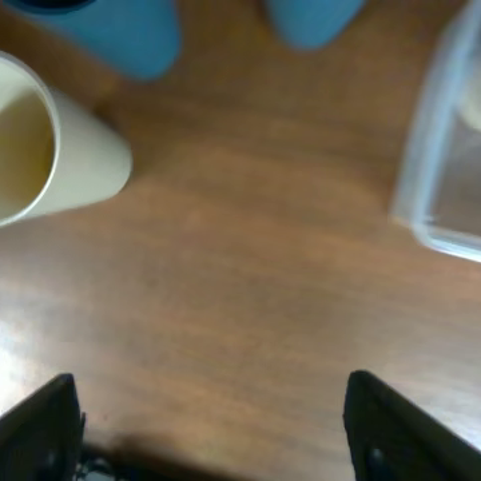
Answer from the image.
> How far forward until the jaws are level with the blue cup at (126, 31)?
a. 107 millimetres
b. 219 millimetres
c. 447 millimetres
b. 219 millimetres
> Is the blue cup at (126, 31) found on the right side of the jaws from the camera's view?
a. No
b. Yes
a. No
